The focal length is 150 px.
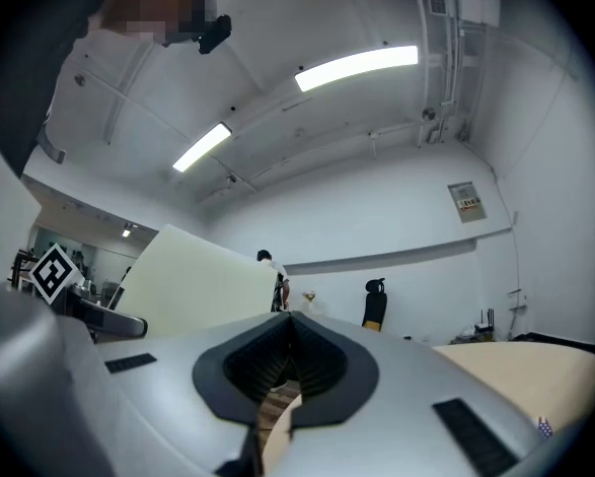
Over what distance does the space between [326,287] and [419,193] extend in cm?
177.4

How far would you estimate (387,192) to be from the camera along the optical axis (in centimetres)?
188.8

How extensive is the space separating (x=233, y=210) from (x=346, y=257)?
2556mm

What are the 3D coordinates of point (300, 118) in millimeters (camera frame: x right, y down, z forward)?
(59, -1695, 1823)

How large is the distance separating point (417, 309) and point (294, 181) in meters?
2.65

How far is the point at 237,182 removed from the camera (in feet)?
9.19

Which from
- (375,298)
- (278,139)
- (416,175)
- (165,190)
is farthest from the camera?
(165,190)

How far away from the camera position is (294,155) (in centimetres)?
219.2

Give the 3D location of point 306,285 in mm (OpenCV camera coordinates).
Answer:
(133, 672, 2124)

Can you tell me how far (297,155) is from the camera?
2178 mm

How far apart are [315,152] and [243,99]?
4.226ft

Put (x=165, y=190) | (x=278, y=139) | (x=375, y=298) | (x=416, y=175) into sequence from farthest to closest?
(x=165, y=190) > (x=278, y=139) > (x=416, y=175) > (x=375, y=298)

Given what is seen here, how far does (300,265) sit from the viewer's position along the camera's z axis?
2.24 meters

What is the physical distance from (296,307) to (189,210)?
3.22 m

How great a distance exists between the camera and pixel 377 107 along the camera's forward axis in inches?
61.25

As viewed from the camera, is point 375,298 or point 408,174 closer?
point 375,298

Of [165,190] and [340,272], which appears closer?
[340,272]

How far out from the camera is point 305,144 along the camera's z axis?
2164mm

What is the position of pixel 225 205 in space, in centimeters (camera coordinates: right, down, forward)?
(-172.3, -79.3, 339.1)

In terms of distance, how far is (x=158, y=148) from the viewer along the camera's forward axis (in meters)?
1.94

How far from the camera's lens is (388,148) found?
2.00m

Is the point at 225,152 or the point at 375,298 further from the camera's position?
the point at 225,152

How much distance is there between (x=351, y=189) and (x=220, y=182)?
8.664 ft
